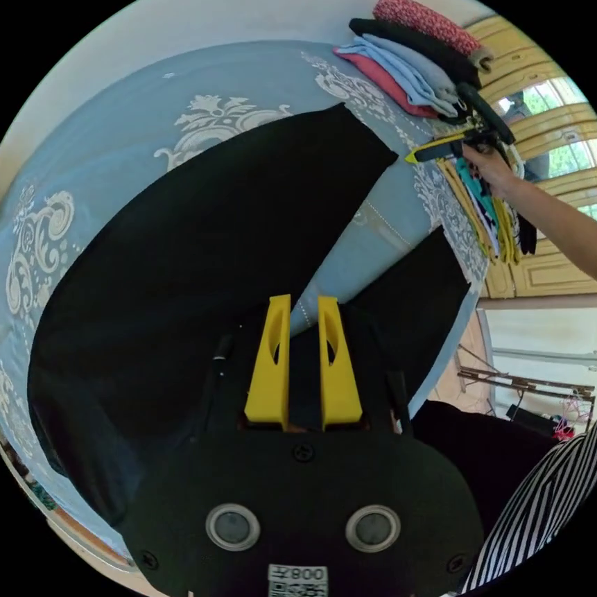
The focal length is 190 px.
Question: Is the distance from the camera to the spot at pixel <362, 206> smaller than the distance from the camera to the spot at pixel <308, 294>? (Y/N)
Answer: N

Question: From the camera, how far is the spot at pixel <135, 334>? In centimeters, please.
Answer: 19.6cm from the camera.

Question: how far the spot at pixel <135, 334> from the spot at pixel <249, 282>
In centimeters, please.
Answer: Close to 17.0cm.

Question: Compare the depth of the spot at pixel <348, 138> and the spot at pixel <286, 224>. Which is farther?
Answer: The spot at pixel <348, 138>.

